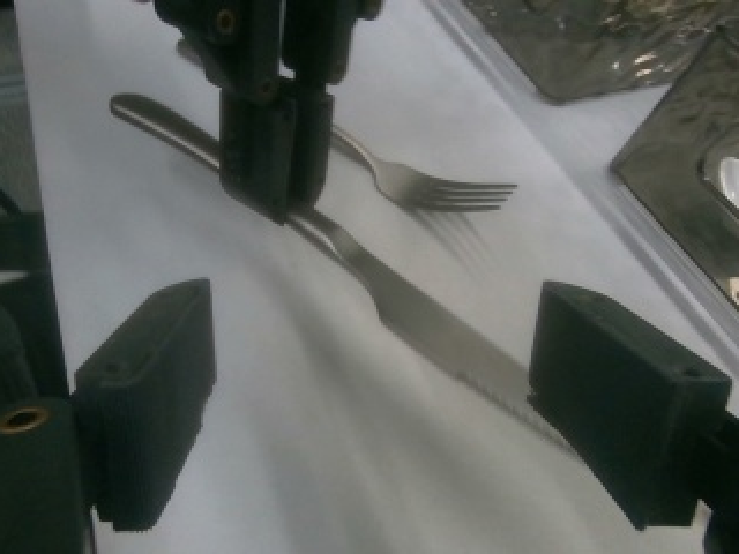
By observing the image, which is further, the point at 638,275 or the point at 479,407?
the point at 638,275

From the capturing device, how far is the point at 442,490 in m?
0.165

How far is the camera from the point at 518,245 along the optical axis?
22.8 centimetres

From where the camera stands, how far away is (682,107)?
0.735 feet

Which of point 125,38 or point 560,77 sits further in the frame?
point 560,77

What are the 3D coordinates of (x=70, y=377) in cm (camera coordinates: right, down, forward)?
(-10.0, 3.4, 15.9)

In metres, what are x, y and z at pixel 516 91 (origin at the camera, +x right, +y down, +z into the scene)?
(0.082, -0.105, 0.289)

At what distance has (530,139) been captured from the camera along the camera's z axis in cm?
26.9

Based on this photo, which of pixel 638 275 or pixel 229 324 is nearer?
pixel 229 324

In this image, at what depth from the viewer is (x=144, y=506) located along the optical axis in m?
0.066

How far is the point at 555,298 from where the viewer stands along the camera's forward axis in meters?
0.095

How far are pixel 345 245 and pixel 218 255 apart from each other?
0.058 metres

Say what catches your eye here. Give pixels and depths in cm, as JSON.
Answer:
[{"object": "serrated knife blade", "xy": [428, 317], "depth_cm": 19.9}, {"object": "fork", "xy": [437, 192], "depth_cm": 23.3}]

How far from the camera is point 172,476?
2.91 inches

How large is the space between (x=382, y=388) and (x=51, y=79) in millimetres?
213

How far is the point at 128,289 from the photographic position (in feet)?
0.590

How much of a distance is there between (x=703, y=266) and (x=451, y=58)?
16.9 centimetres
